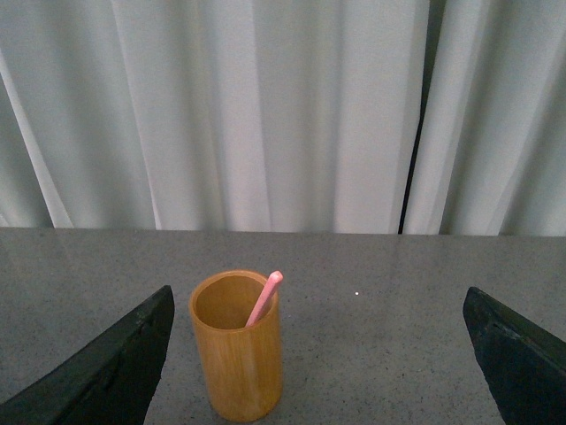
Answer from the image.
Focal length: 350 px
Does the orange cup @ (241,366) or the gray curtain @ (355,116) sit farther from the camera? the gray curtain
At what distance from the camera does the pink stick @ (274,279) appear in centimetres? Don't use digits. twenty-three centimetres
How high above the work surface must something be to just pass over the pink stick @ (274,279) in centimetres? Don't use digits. twenty centimetres
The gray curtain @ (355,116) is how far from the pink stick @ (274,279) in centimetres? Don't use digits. thirty-eight centimetres
